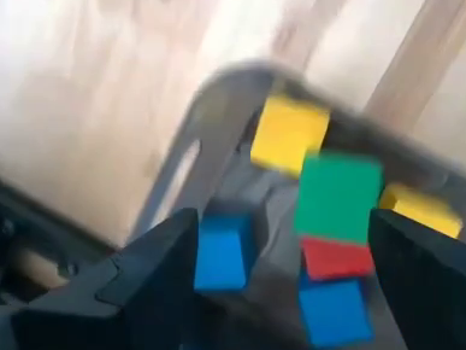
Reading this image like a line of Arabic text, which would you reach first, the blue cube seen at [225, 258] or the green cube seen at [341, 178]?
the green cube
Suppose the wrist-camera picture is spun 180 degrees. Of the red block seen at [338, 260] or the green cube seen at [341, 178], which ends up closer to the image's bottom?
the green cube
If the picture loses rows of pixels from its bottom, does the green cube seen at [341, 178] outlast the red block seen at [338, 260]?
yes
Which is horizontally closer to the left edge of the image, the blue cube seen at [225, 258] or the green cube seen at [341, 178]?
the blue cube
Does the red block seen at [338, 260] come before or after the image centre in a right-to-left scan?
before
